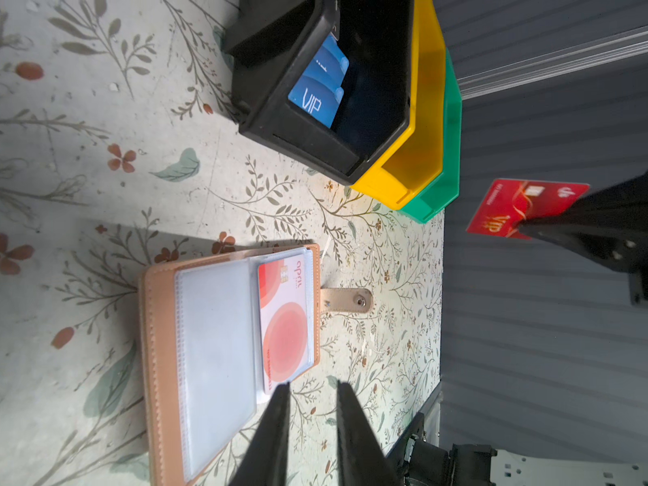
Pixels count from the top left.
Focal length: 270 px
The red VIP card at (x=504, y=209) has a depth from the camera of 22.9 cm.
Between the card holder at (x=161, y=336) and point (x=447, y=363), the one that comes first in depth is the card holder at (x=161, y=336).
Measured from the camera, point (x=326, y=90) is 21.7 cm away.
Along the optical axis, point (x=517, y=159) is offset behind point (x=98, y=225) by 55.6 cm.
